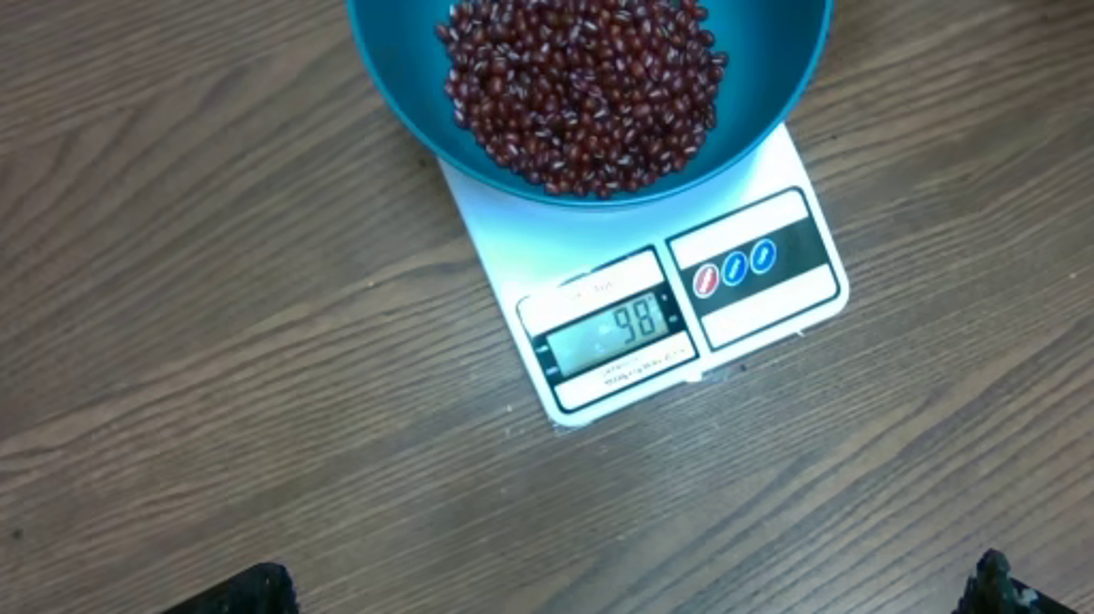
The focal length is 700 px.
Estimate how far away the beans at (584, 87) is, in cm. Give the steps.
Real span ≈ 11.4 cm
Edge pixels: (446, 87), (719, 87)
Apparent span = 719 − 446 = 273 px
Distance = focal length × real span / apparent span = 700 × 11.4 / 273 = 29.2 cm
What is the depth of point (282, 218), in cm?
32.7
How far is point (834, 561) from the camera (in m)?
0.333
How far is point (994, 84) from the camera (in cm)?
35.1
